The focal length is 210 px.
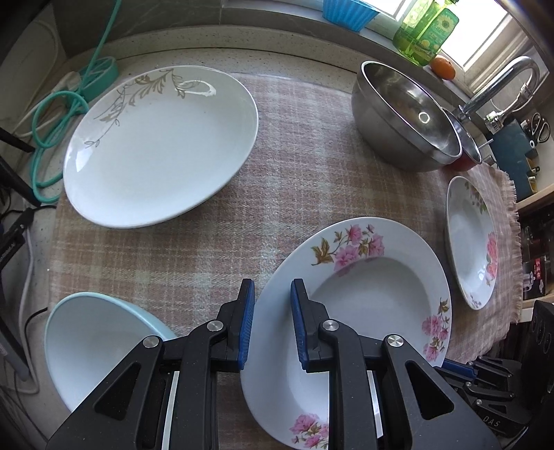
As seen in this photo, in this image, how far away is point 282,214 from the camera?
16.6cm

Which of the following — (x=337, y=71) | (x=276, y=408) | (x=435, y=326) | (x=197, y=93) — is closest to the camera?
(x=276, y=408)

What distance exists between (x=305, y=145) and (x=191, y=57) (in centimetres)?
27.6

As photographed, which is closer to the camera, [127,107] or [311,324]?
[311,324]

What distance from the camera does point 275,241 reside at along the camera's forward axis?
16.0 centimetres

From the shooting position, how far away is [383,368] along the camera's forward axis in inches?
2.40

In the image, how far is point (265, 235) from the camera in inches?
6.30

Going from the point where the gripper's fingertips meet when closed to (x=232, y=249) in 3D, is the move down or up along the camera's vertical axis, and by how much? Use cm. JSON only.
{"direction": "up", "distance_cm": 2.1}

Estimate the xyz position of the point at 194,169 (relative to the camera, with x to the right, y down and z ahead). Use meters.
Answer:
(-0.065, -0.050, 0.162)

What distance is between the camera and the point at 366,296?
0.15 meters

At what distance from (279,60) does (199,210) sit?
313 mm

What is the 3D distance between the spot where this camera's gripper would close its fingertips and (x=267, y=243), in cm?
3.8

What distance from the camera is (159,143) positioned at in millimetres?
162

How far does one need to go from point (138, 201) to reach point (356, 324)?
19.7 centimetres

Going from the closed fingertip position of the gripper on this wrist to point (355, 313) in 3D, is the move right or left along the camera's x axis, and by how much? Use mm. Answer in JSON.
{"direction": "right", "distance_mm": 65}

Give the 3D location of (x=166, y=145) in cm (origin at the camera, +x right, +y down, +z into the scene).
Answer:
(-9.6, -7.6, 16.3)

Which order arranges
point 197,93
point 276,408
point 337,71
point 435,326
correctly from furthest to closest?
point 337,71 → point 197,93 → point 435,326 → point 276,408

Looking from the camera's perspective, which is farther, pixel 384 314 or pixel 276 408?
pixel 384 314

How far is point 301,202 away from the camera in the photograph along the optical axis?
0.567ft

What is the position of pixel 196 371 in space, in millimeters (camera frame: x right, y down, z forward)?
(-24, 44, 53)

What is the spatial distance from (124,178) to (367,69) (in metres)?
0.26

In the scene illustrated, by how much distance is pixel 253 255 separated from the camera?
0.15 metres

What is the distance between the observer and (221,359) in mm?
65

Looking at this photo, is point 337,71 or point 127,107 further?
point 337,71

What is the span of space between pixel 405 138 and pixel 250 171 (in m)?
0.14

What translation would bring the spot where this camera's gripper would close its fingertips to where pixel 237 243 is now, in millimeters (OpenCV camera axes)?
(-26, -25, 26)

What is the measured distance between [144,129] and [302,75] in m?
0.26
